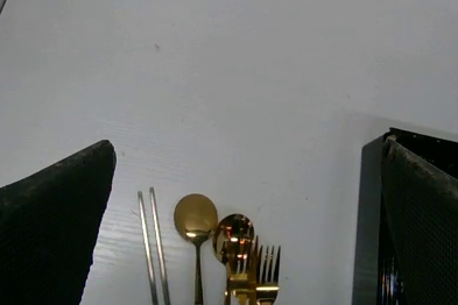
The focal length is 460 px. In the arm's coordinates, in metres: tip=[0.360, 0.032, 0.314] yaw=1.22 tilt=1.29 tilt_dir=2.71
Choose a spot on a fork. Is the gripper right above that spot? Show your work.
Fork: pixel (267, 290)
Where the gripper would land: (174, 238)
Offset right in the image ≈ 0.087 m
Offset up in the image ≈ -0.044 m
Image right, in the arm's axes = (cos(yaw), sin(yaw)) = (cos(1.22), sin(1.22)) = (0.344, 0.939)
Image up, in the arm's axes = (-sin(yaw), cos(yaw)) = (-0.939, 0.344)
Move = offset right × image right + offset up × image up = 0.087 × (0.344, 0.939) + (-0.044) × (-0.939, 0.344) = (0.071, 0.067) m
Goal = tip + move = (0.360, 0.032) + (0.071, 0.067) = (0.431, 0.099) m
Length of the move = √(0.071² + 0.067²) = 0.098 m
Lined up (within 0.02 m)? 0.098 ≥ 0.02, so no
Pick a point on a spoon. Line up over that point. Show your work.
Spoon: pixel (195, 218)
Where the gripper would land: (174, 238)
Offset right in the image ≈ 0.017 m
Offset up in the image ≈ 0.018 m
Image right, in the arm's axes = (cos(yaw), sin(yaw)) = (cos(1.22), sin(1.22)) = (0.344, 0.939)
Image up, in the arm's axes = (-sin(yaw), cos(yaw)) = (-0.939, 0.344)
Move = offset right × image right + offset up × image up = 0.017 × (0.344, 0.939) + 0.018 × (-0.939, 0.344) = (-0.011, 0.022) m
Goal = tip + move = (0.360, 0.032) + (-0.011, 0.022) = (0.349, 0.054) m
Length of the move = √((-0.011)² + 0.022²) = 0.025 m
Lined up already (within 0.02 m)? 0.025 ≥ 0.02, so no
